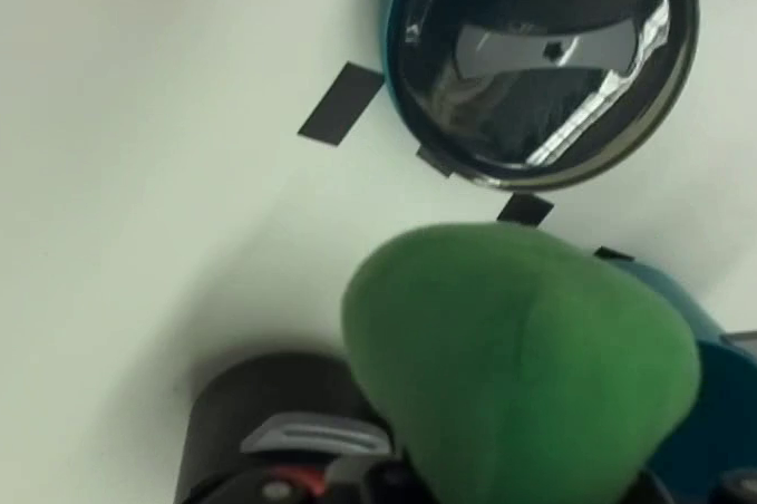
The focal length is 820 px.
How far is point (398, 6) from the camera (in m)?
0.295
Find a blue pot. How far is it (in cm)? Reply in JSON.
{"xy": [733, 404], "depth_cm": 36.7}
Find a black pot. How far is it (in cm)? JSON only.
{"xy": [249, 410], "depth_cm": 35.0}
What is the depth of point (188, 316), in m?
0.396
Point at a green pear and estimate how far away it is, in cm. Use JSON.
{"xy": [522, 358], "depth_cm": 12.0}
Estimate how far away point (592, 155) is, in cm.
32.1
